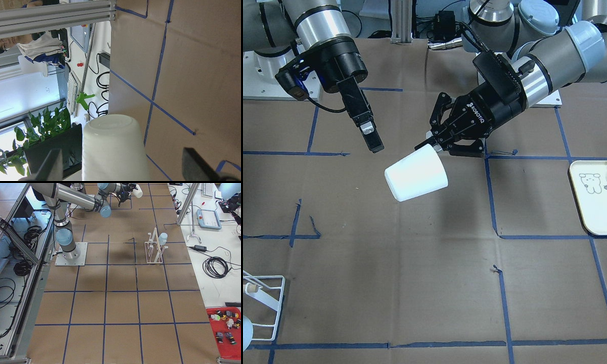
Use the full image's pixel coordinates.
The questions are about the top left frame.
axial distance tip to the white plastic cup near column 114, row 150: 1 cm
